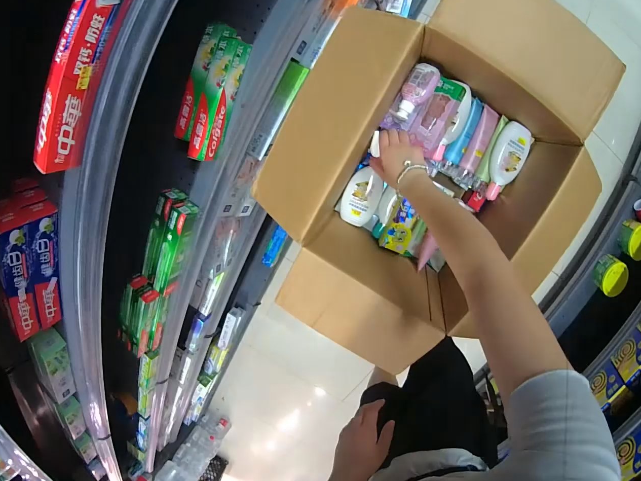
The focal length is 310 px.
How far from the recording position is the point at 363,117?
1.360 ft

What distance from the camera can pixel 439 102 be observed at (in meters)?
0.519

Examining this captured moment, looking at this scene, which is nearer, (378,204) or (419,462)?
(419,462)

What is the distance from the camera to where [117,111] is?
23.6 cm

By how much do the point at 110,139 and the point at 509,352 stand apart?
419mm

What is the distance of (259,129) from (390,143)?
304mm

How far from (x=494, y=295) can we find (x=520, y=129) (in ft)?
1.421

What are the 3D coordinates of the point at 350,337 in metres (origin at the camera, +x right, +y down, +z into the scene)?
(0.056, 0.182, 0.565)

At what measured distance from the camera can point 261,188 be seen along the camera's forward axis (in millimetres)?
541

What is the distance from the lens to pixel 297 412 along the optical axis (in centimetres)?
522.1

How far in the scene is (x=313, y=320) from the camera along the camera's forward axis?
579 millimetres

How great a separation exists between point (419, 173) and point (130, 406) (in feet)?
3.872

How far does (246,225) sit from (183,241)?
323 mm

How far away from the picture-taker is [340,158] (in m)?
0.442

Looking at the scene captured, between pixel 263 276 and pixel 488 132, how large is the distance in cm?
100.7

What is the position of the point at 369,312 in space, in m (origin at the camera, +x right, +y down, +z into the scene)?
(0.084, 0.122, 0.519)

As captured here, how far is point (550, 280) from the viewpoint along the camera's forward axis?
1.077 meters

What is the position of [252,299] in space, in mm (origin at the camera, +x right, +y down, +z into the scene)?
(-302, 262, 1355)

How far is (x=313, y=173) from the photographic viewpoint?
0.460m
